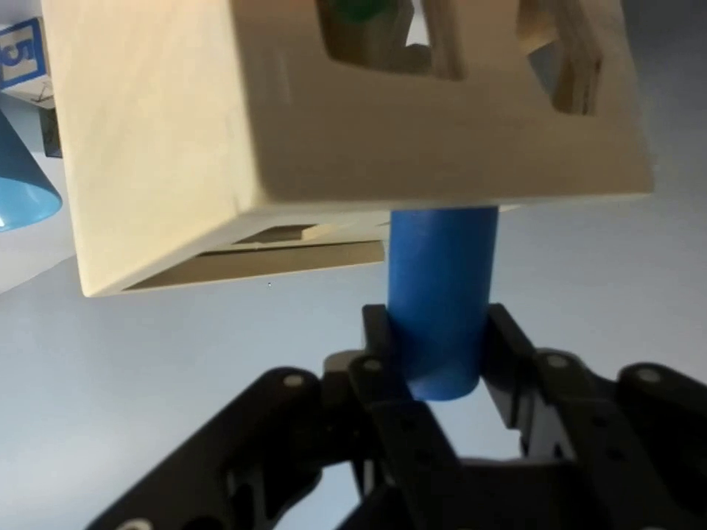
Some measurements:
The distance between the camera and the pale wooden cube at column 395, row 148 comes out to 4.1 inches.
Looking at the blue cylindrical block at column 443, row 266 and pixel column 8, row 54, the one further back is pixel column 8, row 54.
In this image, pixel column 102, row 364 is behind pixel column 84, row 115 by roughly 26.5 inches.
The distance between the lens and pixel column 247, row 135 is 3.3 inches.
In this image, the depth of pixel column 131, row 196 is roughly 5.4 inches.
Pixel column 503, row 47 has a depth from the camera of 5.1 inches.
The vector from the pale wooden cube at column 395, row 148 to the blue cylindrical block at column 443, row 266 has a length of 1.8 inches.
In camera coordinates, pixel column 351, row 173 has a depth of 3.8 inches.
